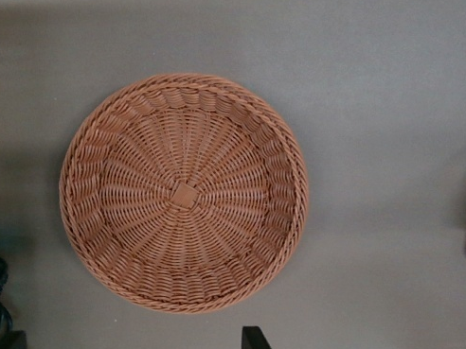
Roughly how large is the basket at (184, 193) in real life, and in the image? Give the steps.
True span ~ 29.2 cm
Edge pixels: (60, 193), (307, 193)
Span in the image = 307 - 60 = 247 px
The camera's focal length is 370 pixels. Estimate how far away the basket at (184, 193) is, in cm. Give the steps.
Depth = focal length * true span / span in the image = 370 * 29.2 / 247 = 43.7 cm
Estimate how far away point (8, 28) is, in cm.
43.5
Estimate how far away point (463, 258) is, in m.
0.519
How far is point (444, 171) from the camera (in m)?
0.485
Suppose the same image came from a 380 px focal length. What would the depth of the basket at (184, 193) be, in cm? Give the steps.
Depth = focal length * true span / span in the image = 380 * 29.2 / 247 = 44.9 cm
